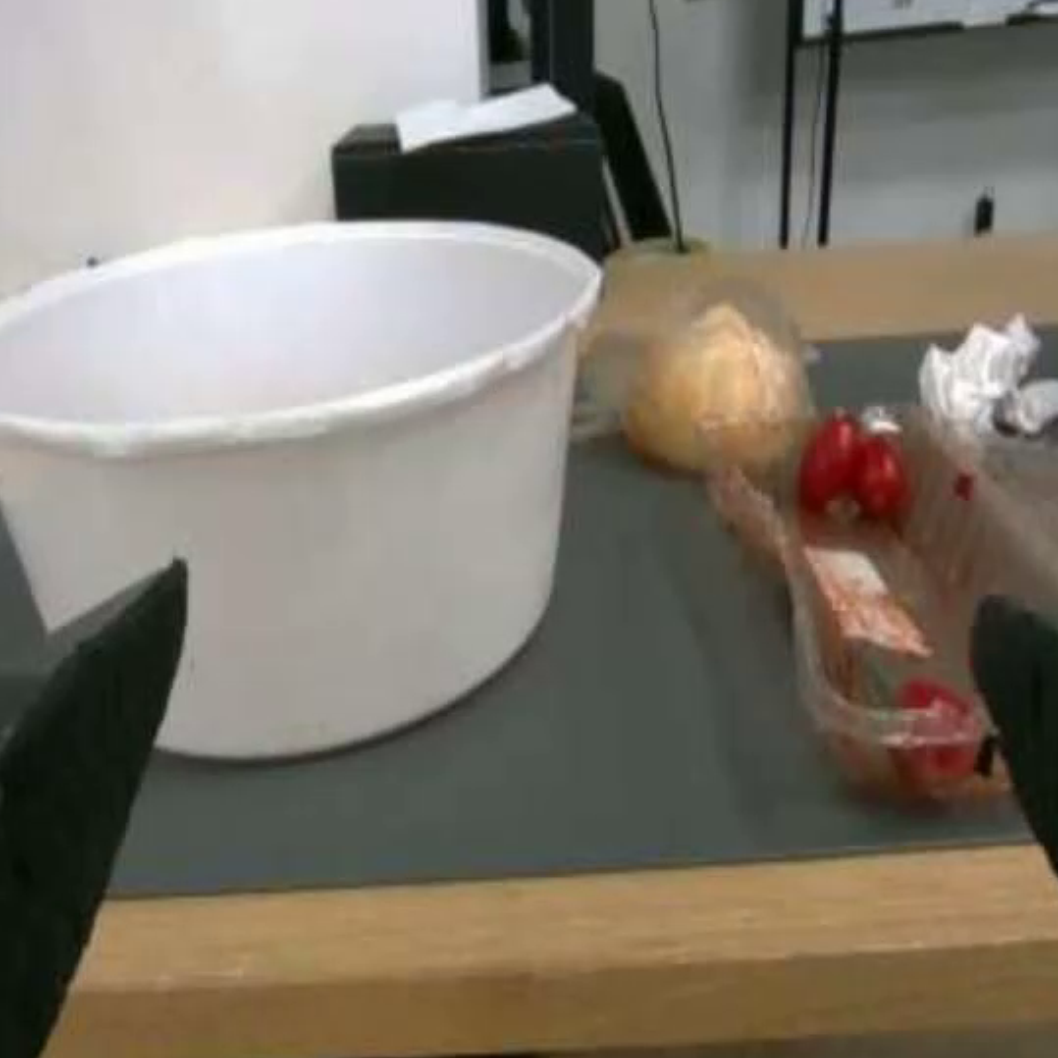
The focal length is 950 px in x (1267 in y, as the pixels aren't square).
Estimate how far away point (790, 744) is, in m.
0.285
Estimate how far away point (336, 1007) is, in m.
0.235
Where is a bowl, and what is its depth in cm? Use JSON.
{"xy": [287, 474], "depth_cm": 24.2}
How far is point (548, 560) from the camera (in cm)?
33.1
